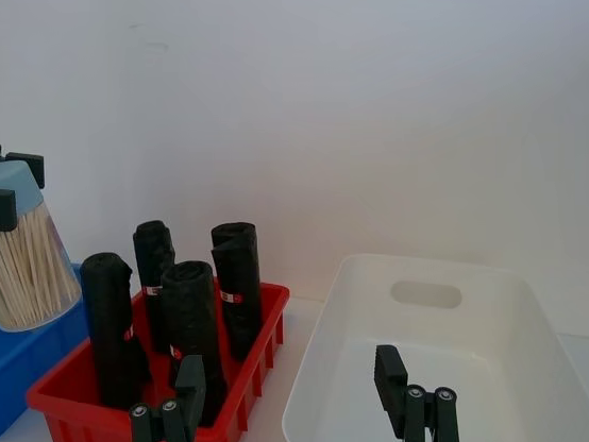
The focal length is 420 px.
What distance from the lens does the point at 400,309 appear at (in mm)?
497

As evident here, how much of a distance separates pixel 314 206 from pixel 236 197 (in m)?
0.110

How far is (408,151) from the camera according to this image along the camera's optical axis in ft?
1.670

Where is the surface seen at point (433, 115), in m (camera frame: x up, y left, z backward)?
(0.121, -0.159, -0.488)

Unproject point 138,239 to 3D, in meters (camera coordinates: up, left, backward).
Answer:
(-0.020, 0.166, -0.440)

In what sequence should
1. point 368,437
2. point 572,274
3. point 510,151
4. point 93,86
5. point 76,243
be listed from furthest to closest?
point 76,243
point 93,86
point 572,274
point 510,151
point 368,437

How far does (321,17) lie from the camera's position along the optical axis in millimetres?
480

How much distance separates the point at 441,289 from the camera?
0.476 m

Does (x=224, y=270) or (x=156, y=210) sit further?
(x=156, y=210)

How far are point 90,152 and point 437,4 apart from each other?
0.499 metres

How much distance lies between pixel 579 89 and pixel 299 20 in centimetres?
30.8

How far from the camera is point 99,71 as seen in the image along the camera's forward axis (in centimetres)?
56.6

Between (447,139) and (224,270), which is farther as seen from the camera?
(447,139)

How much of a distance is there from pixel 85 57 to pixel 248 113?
242 millimetres

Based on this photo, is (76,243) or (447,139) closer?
(447,139)

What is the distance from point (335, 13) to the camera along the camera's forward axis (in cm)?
47.5

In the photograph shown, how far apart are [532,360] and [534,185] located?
0.206 m

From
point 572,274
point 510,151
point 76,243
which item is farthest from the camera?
point 76,243

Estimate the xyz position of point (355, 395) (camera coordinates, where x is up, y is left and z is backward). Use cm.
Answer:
(-18.2, -6.3, -43.1)

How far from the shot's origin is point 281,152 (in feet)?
1.797

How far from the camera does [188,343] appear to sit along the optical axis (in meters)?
0.351

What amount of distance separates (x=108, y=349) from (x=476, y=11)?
1.622 feet

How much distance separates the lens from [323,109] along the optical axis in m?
0.516
